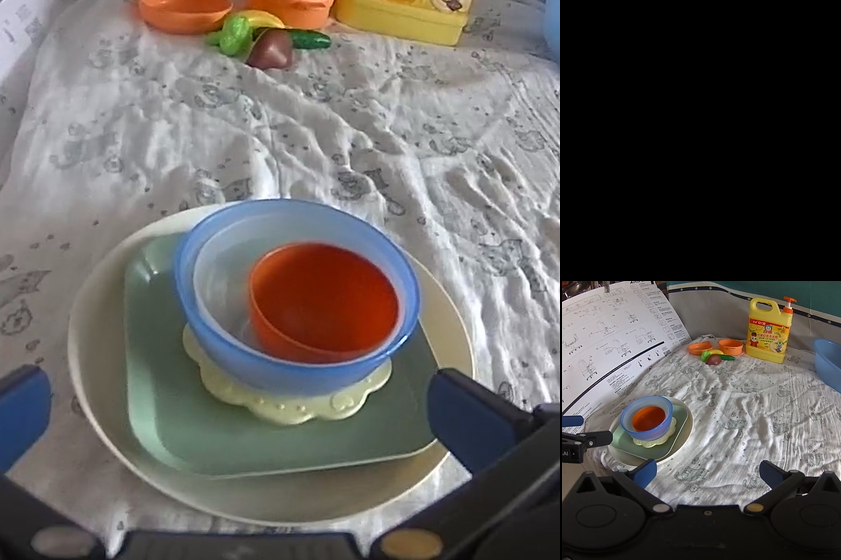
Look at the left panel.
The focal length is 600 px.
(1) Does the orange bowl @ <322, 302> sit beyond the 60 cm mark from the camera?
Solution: No.
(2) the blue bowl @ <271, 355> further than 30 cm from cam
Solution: No.
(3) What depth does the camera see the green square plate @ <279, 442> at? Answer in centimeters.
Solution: Approximately 24.4 cm.
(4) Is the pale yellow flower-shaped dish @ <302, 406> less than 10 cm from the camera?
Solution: No.
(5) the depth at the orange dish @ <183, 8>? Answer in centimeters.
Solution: Approximately 54.6 cm.
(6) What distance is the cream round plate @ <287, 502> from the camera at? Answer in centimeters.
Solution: Approximately 22.5 cm.
